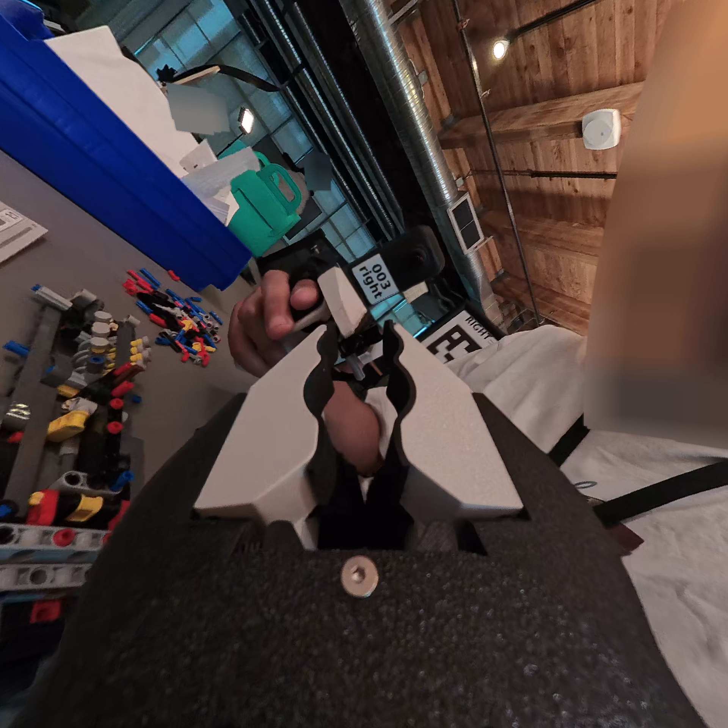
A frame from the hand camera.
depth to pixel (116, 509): 5 inches
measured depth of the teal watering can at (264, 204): 47 inches
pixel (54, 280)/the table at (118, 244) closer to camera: Pixel (54, 280)
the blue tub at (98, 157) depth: 12 inches
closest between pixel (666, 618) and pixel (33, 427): Pixel (33, 427)
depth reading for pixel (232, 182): 44 inches
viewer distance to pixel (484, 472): 3 inches
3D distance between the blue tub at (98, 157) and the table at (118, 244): 3 inches
